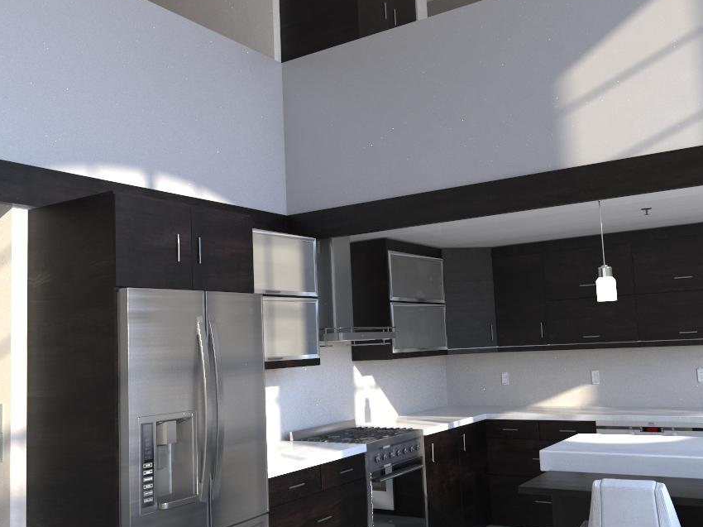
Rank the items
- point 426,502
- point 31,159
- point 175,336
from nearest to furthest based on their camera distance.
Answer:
point 175,336, point 31,159, point 426,502

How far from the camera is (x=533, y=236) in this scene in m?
5.82

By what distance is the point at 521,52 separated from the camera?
13.8 ft

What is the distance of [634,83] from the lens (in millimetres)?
3834

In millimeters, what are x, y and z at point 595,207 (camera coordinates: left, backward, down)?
(-1542, -4611, -356)

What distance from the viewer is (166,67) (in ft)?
14.1

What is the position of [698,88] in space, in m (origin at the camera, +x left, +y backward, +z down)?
(-1.75, -3.66, -0.88)

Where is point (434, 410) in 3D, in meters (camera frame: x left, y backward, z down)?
(-0.73, -6.38, 1.28)

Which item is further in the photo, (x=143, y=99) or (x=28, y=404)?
(x=143, y=99)

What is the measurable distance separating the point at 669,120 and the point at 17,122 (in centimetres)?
320

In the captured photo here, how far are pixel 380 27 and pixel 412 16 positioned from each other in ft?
1.83

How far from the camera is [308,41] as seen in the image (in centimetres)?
515

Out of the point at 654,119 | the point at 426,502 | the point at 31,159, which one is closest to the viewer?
the point at 31,159

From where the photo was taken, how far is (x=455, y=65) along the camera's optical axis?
14.6 feet

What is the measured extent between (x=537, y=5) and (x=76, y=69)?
254 centimetres

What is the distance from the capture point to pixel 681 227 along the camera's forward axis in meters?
5.51

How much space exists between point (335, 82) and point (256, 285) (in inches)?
62.2

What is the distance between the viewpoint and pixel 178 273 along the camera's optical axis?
339 centimetres

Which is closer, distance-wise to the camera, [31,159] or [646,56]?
[31,159]

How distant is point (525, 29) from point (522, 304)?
8.66 ft

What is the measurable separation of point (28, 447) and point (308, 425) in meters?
2.10

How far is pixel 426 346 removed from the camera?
5.87m

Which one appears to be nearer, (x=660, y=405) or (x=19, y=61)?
(x=19, y=61)
